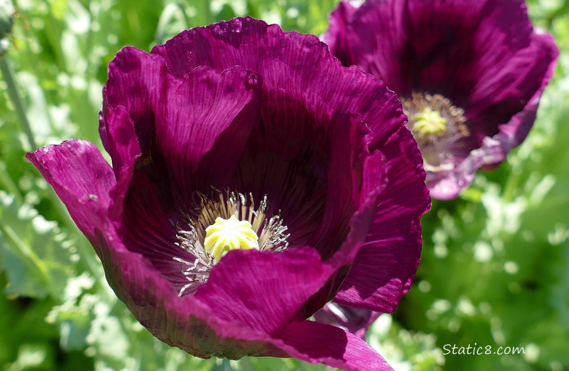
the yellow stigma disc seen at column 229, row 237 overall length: 0.6in
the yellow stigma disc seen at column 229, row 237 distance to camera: 9.5in
